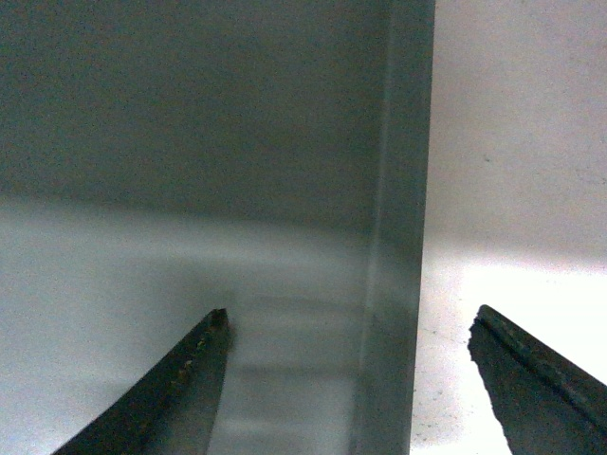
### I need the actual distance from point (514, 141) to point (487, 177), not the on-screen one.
1.7 cm.

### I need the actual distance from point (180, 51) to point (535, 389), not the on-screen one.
12.7 cm.

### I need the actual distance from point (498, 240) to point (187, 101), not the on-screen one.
10.2 cm.

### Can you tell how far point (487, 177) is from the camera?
11.9 cm.

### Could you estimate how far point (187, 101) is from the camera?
11.2 cm.

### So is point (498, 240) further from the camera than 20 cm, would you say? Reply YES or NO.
NO.

